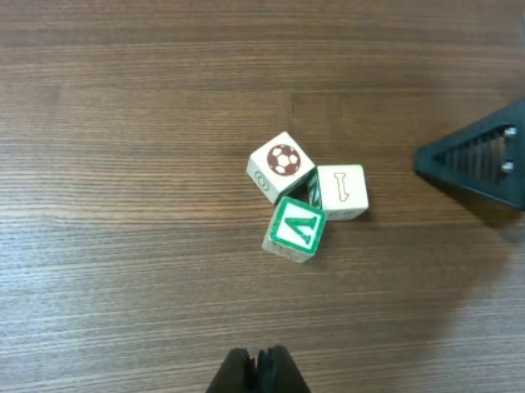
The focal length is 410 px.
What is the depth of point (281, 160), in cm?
25.4
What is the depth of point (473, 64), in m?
0.33
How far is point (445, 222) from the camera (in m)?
0.29
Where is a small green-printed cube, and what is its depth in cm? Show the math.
Pixel: (293, 233)
Endpoints: (270, 221), (320, 239)
Size in the image = sqrt((320 - 270)**2 + (239 - 221)**2) = 53 px
Real size ~ 3.2 cm
Depth = focal length * real size / size in the image = 410 * 3.2 / 53 = 24.8 cm
